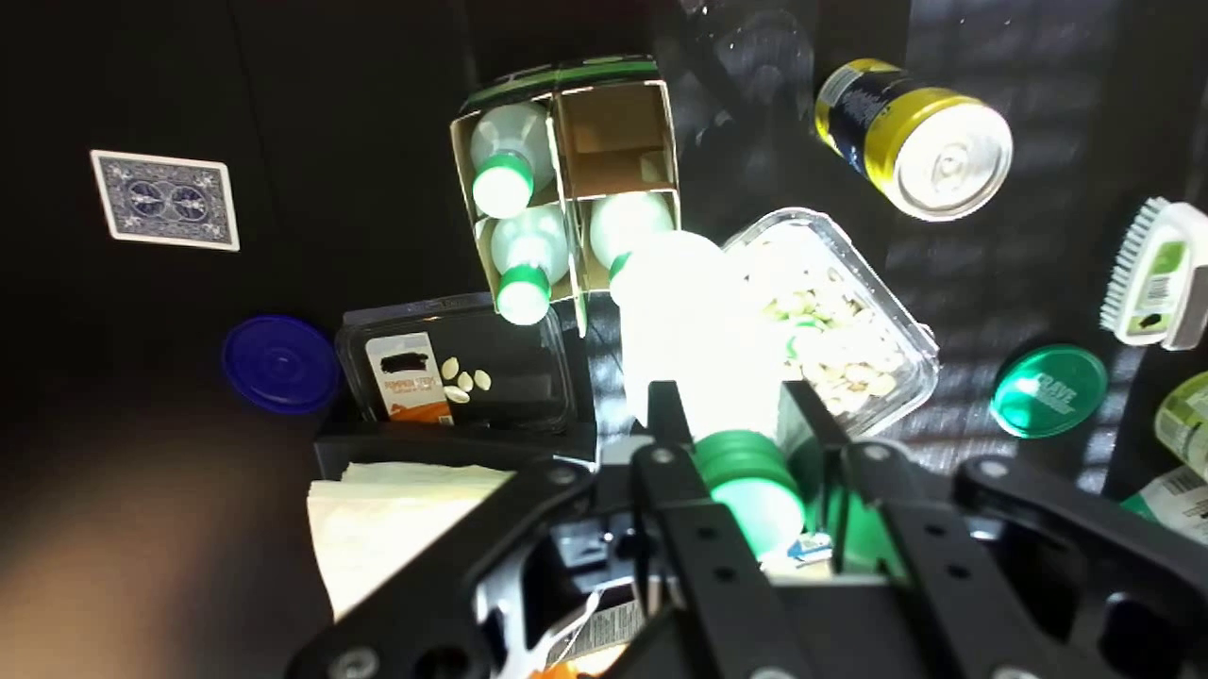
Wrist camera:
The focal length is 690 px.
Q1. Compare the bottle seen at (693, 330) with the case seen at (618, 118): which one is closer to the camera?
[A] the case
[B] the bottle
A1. B

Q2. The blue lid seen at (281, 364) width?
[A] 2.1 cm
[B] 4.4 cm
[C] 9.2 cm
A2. C

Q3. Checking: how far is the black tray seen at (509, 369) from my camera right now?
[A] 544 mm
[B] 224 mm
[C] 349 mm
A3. A

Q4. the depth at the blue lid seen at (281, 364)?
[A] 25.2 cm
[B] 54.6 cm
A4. B

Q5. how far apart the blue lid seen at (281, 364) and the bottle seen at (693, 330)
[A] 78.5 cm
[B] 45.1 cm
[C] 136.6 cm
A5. B

